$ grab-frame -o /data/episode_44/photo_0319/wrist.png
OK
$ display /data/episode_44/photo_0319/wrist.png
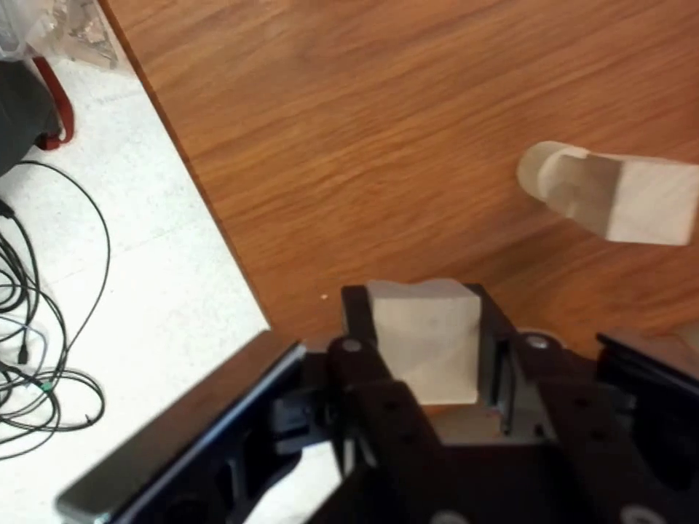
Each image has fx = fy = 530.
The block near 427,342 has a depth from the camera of 15.3 centimeters.
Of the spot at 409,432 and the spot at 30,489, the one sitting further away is the spot at 30,489.
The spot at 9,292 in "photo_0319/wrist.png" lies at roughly 105.4 centimeters from the camera.
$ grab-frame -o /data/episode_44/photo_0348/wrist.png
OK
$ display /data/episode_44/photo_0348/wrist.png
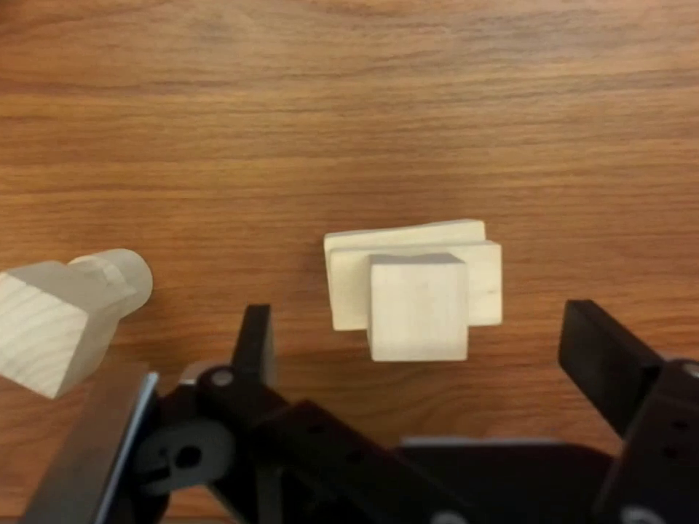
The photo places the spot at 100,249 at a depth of 24.3 centimeters.
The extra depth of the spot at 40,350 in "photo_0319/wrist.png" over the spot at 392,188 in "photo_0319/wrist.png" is 80.8 centimeters.
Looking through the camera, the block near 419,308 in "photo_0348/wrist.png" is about 18.8 centimeters away.
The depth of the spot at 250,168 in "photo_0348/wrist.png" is 23.8 centimeters.
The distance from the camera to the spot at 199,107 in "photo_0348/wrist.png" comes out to 23.4 centimeters.
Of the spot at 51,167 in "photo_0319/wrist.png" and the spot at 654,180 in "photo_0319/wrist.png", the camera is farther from the spot at 51,167 in "photo_0319/wrist.png".
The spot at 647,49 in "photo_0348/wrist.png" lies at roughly 22.9 centimeters from the camera.
